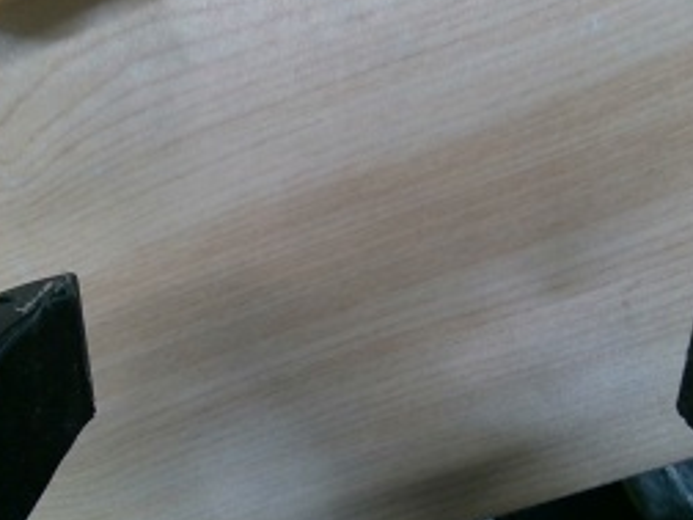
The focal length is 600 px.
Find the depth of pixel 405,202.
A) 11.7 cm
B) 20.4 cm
A)
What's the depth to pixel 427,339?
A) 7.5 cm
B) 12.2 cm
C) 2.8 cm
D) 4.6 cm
B)
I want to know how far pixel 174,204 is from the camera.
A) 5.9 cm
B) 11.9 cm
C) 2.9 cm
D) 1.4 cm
B)
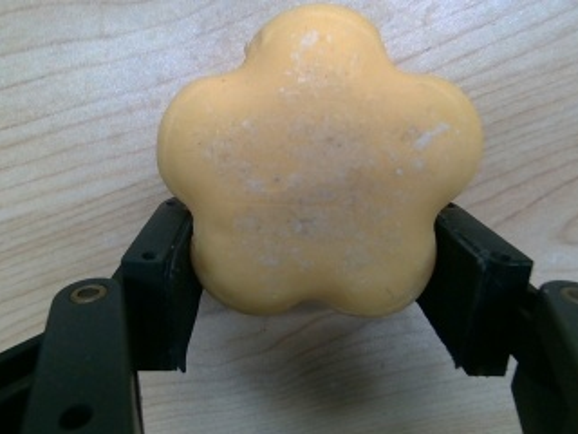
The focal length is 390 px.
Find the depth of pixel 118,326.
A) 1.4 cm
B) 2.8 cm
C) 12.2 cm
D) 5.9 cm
D)
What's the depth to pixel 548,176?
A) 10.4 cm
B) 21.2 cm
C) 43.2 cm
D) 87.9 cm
A)
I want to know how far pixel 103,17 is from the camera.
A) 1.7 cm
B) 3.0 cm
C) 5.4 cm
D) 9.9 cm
D)
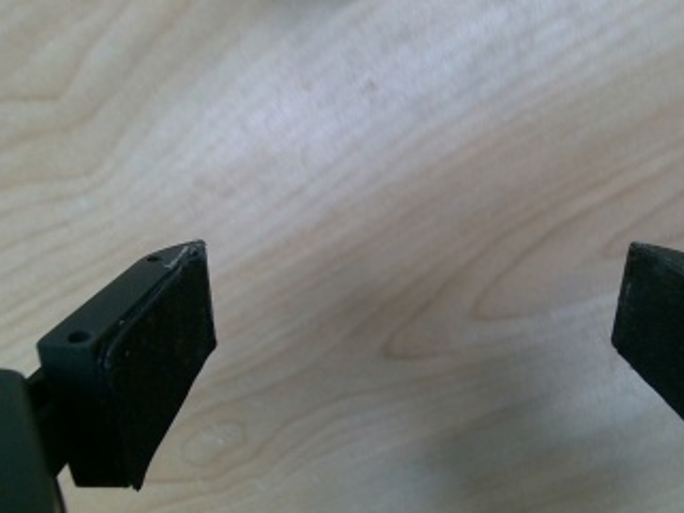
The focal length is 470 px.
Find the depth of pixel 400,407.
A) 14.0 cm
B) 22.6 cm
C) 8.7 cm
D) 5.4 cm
A)
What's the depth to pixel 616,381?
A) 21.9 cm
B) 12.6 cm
B)
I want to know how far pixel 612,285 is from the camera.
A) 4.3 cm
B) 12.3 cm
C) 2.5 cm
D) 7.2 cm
B)
